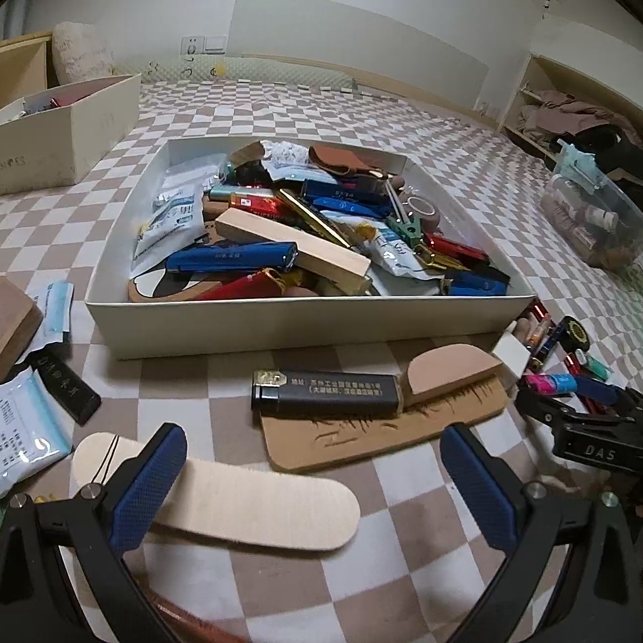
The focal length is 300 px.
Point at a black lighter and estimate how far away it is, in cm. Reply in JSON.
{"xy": [326, 394], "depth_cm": 14.9}
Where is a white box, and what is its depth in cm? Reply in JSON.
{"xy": [263, 321], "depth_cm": 15.3}
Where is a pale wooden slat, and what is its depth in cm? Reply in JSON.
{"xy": [234, 505], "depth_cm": 11.0}
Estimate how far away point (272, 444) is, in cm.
13.8
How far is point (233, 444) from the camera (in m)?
0.141
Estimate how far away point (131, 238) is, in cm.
18.8
